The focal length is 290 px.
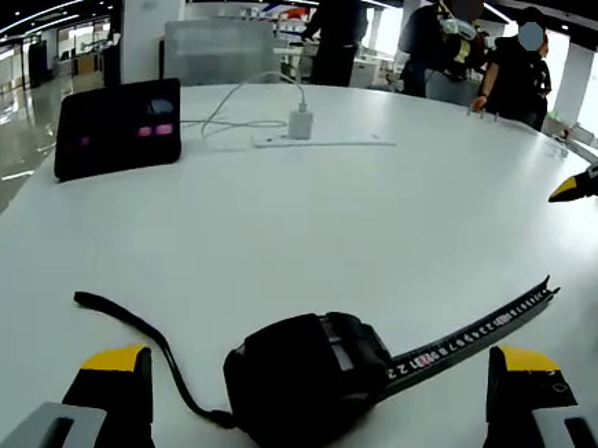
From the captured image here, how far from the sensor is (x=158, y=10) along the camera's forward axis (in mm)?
2972

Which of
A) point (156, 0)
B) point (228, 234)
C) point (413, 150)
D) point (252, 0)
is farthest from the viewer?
point (252, 0)

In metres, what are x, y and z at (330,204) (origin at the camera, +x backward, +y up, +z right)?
(-0.366, 0.025, 0.040)

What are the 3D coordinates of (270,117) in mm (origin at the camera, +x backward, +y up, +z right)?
(-649, 248, -71)

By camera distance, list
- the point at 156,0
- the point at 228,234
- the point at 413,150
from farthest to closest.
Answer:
1. the point at 156,0
2. the point at 413,150
3. the point at 228,234

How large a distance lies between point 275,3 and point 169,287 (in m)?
6.714

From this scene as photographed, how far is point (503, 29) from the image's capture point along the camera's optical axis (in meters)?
3.712

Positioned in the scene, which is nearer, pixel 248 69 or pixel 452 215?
pixel 452 215

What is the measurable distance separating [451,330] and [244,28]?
1.205 metres

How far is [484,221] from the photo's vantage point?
1.202 feet

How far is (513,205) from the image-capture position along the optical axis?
0.425 meters

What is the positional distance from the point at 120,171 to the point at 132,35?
4.253m

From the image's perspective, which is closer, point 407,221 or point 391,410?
point 391,410

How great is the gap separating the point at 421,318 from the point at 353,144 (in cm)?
40.0

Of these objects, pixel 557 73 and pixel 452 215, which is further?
pixel 557 73

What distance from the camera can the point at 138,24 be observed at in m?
2.946

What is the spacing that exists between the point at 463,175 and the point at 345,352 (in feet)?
1.682

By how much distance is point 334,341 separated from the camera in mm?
116

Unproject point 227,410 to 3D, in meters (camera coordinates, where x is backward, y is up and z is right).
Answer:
(-0.157, -0.120, -0.049)

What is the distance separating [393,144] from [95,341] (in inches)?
23.76

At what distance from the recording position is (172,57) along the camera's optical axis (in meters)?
0.885

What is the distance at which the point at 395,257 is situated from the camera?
29.4 cm

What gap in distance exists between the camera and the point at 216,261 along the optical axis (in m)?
0.268
